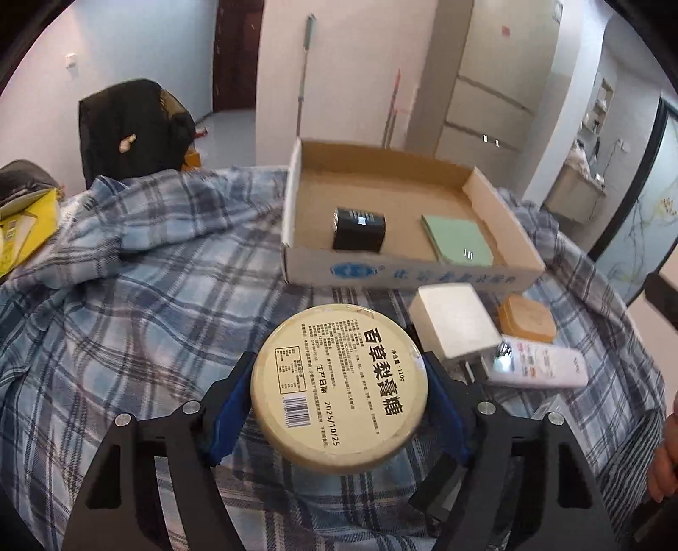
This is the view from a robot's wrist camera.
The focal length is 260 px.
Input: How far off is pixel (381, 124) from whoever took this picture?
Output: around 1.36 m
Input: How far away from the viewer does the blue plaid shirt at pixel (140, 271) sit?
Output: around 0.17 m
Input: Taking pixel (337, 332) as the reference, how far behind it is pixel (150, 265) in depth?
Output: around 0.08 m
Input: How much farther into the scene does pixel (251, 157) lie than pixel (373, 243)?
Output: around 1.76 m
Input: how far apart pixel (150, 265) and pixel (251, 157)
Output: around 2.18 m
